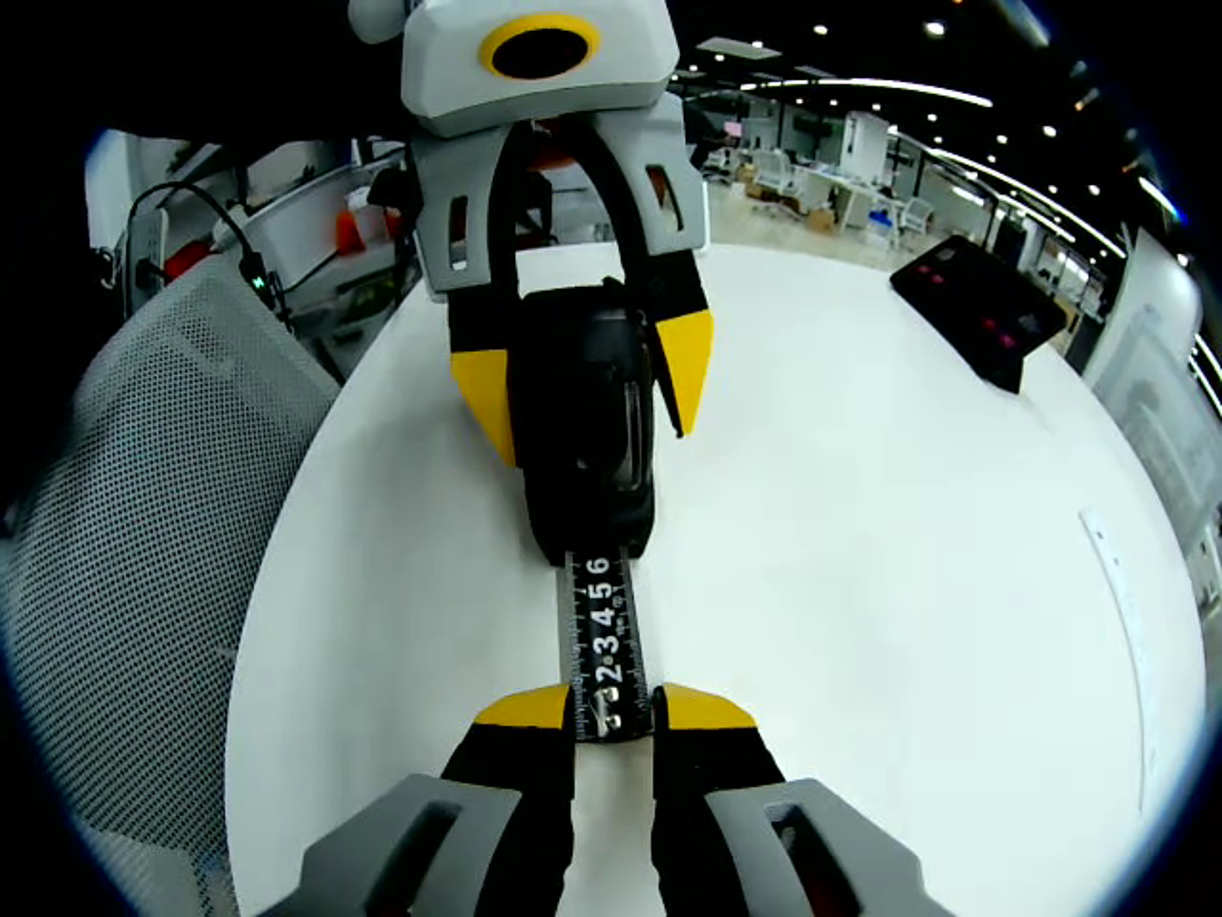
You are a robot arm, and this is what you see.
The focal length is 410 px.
**How much jaw opening does the tape measure require (m)?**
0.022

**How far from the camera would you say the tape measure is (m)?**
0.120

